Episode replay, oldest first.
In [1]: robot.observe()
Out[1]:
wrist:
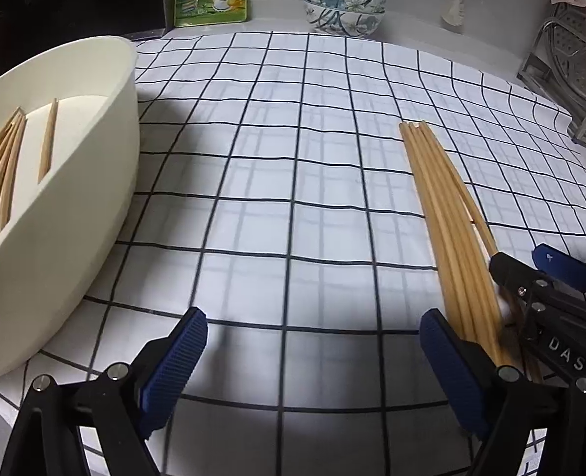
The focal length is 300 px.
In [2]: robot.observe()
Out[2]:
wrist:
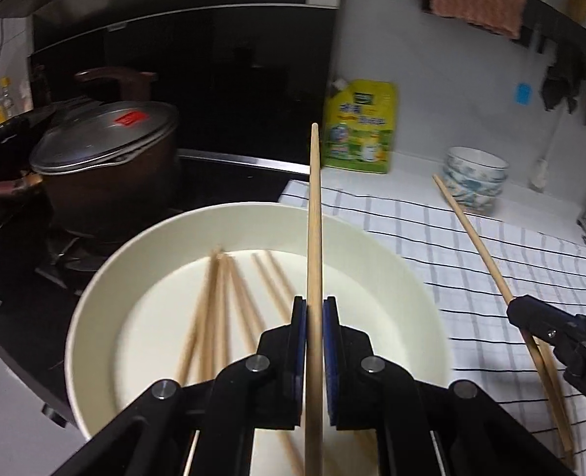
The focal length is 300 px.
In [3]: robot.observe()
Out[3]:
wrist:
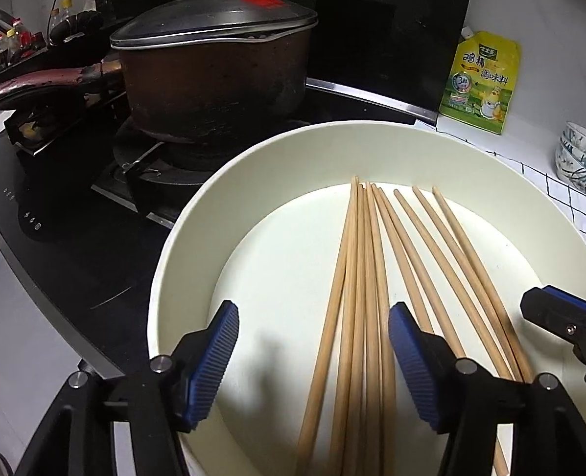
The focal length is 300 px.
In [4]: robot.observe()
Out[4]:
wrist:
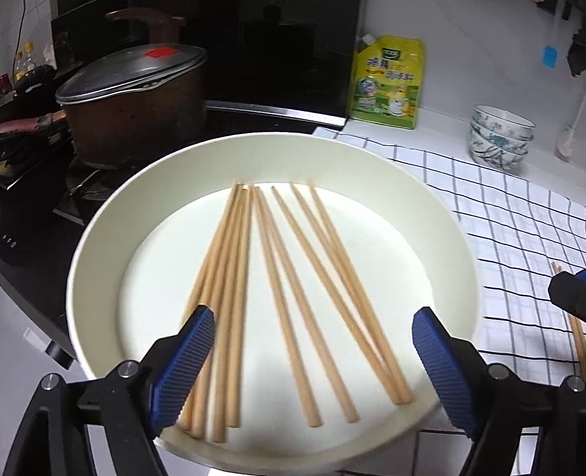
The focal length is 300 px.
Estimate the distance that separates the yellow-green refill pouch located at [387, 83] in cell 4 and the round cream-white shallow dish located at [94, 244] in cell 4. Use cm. 51.4
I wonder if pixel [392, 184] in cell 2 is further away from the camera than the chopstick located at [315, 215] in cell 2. Yes
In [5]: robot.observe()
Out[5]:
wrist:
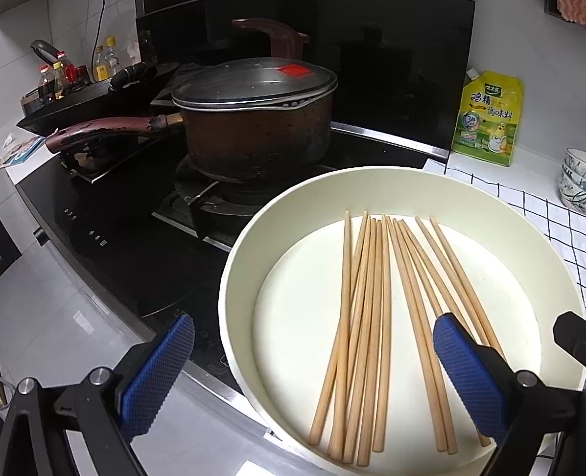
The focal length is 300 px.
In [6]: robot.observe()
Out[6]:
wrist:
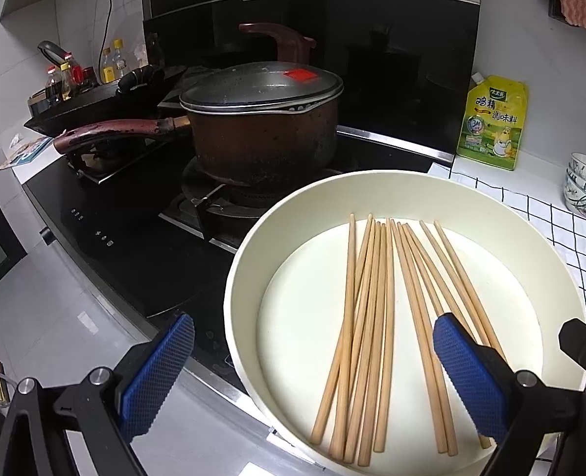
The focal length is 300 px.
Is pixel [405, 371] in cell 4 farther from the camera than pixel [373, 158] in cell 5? No
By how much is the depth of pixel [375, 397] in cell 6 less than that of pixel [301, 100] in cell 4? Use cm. 32.1
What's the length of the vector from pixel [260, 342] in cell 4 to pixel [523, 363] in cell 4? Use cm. 23.4
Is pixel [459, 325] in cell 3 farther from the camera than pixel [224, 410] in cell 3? Yes
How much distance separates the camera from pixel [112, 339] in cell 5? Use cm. 24.8
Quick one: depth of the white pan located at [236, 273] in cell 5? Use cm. 21.0
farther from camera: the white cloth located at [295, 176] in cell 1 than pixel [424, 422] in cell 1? Yes
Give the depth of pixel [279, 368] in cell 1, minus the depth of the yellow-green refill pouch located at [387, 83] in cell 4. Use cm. -34.9
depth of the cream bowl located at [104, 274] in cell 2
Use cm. 21.9
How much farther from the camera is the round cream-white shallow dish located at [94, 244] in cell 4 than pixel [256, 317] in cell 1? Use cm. 5.2
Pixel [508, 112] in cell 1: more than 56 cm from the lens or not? No
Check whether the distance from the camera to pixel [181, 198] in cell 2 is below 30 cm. No
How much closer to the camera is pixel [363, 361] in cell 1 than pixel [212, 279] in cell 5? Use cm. 17.0
